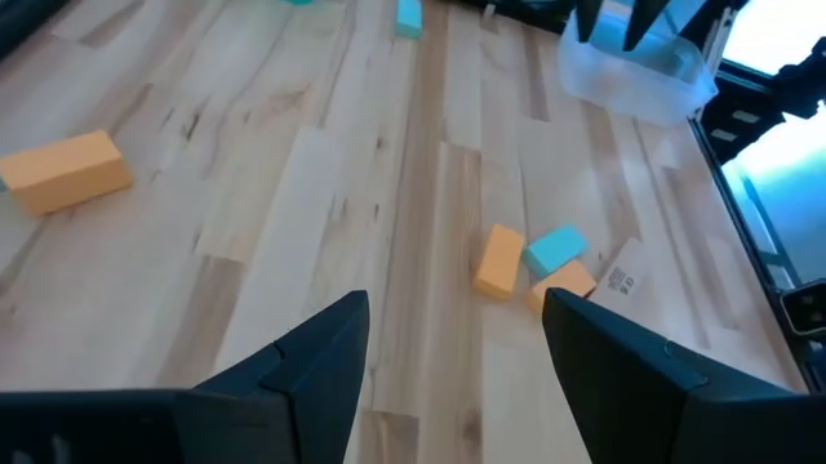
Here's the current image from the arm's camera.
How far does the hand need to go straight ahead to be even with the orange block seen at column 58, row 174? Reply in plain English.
The approach depth from the fingertips to the orange block seen at column 58, row 174 is about 6.2 inches.
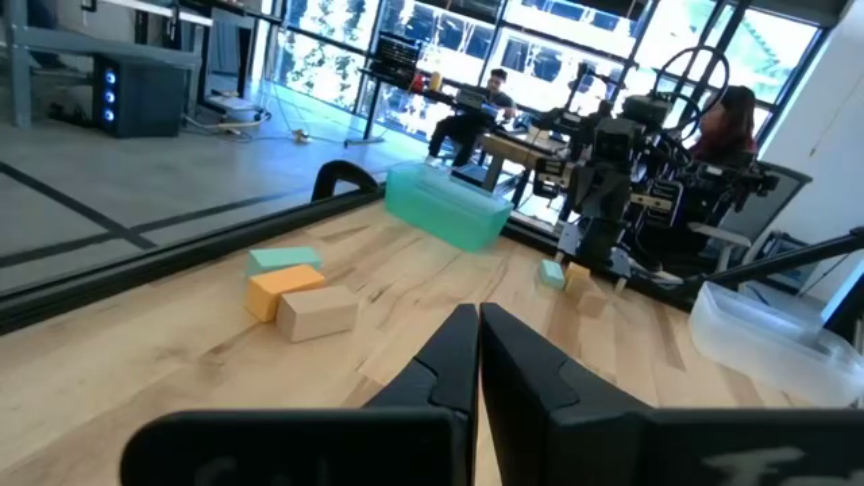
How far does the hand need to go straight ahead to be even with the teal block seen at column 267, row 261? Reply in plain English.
The approach depth from the fingertips to the teal block seen at column 267, row 261 is about 10.7 inches.
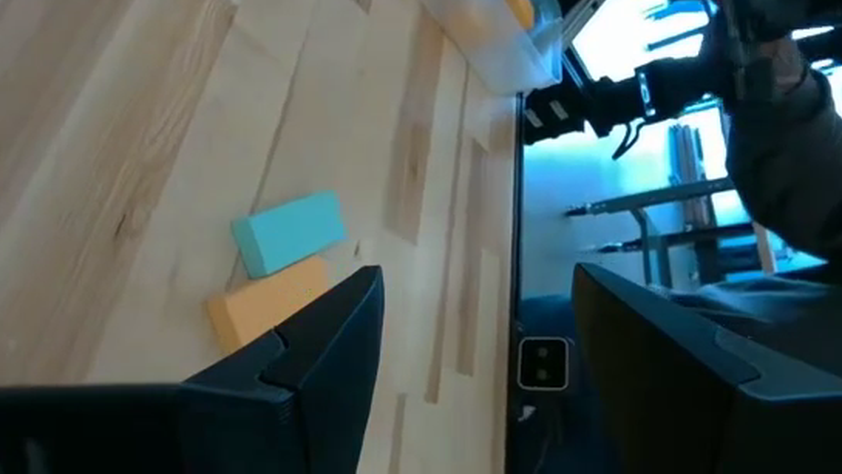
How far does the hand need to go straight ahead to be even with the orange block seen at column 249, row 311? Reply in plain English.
The approach depth from the fingertips to the orange block seen at column 249, row 311 is about 3.9 inches.
